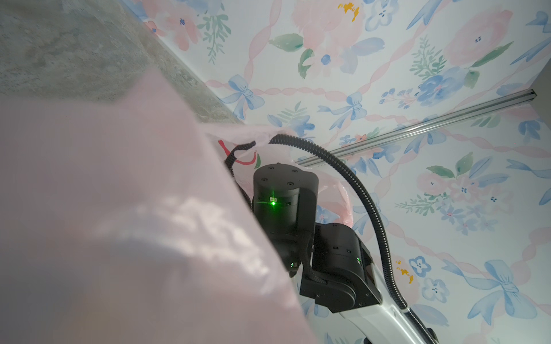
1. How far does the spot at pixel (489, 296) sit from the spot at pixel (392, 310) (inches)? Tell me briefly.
Estimated: 27 inches.
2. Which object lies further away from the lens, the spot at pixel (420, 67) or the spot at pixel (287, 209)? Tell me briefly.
The spot at pixel (420, 67).
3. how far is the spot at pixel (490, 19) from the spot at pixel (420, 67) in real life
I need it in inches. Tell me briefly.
Approximately 6 inches.
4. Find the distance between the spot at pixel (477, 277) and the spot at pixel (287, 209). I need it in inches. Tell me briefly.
About 32 inches.
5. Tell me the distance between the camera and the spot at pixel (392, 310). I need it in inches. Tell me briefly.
Close to 9 inches.
